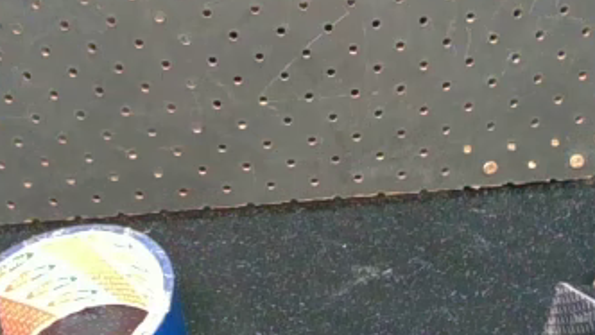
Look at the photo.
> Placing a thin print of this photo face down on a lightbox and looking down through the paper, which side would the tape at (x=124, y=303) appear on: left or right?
Right.
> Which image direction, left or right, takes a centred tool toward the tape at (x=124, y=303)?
Left.
